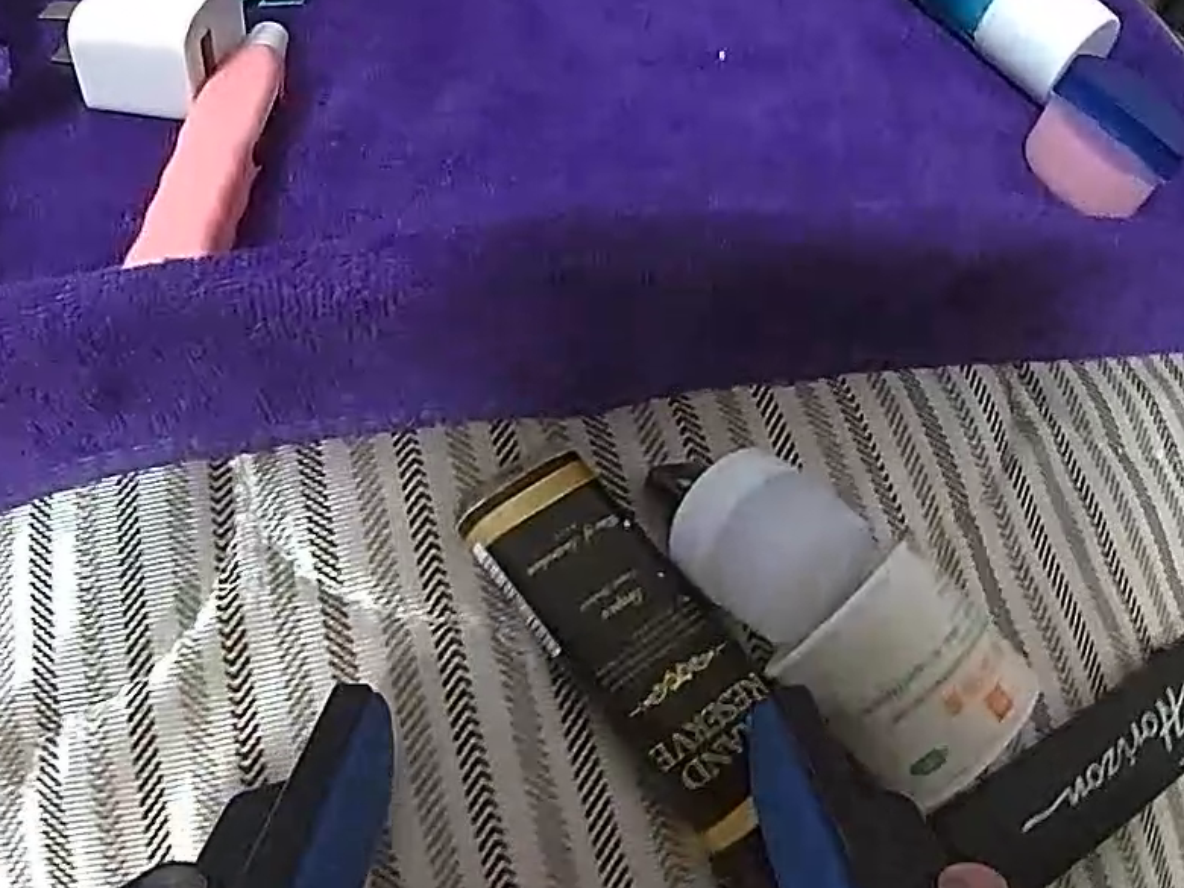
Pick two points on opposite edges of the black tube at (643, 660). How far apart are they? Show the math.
Real span ≈ 2.1 cm
Endpoints: (593, 700), (713, 608)
Span in the image = sqrt((713 - 593)^2 + (700 - 608)^2) = 151 px
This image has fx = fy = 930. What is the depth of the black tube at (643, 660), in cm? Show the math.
Depth = focal length * real span / span in the image = 930 * 2.1 / 151 = 12.9 cm
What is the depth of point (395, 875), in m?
0.119
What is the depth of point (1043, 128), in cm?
19.7
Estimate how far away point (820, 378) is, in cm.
16.6
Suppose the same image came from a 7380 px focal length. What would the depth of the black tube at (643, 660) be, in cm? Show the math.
Depth = focal length * real span / span in the image = 7380 * 2.1 / 151 = 102.6 cm
